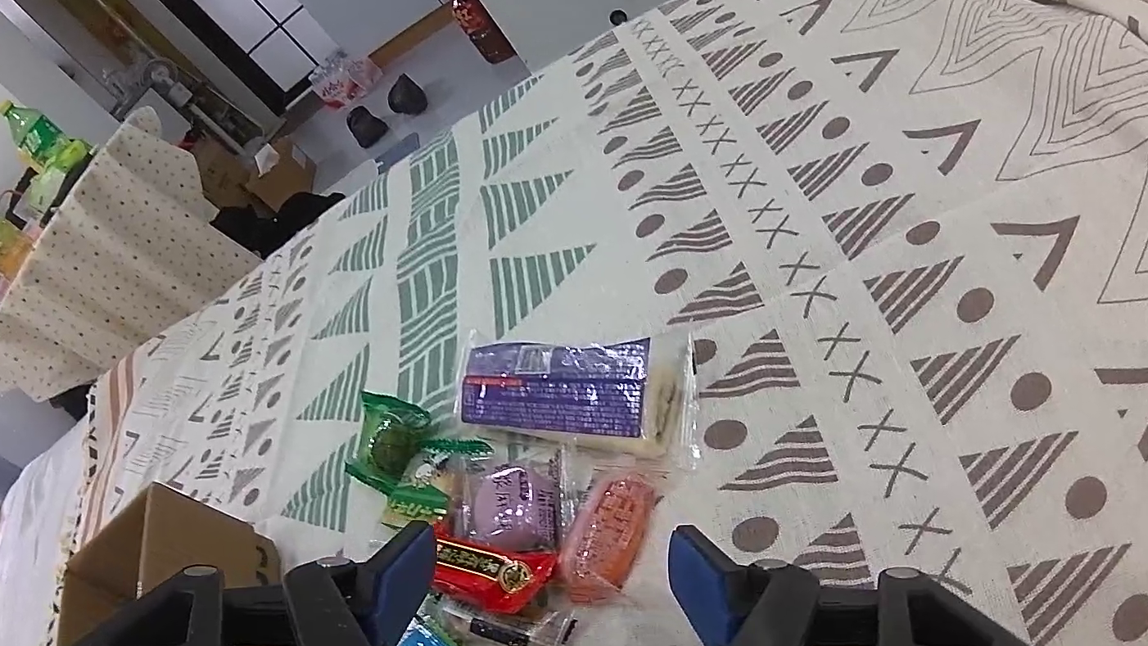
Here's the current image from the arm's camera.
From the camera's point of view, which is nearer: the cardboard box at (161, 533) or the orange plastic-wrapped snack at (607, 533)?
The orange plastic-wrapped snack.
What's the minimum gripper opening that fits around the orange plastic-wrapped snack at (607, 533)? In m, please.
About 0.029 m.
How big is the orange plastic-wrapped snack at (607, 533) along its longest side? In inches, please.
About 2.3 in.
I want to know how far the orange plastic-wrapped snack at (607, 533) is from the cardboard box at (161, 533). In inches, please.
About 9.2 in.
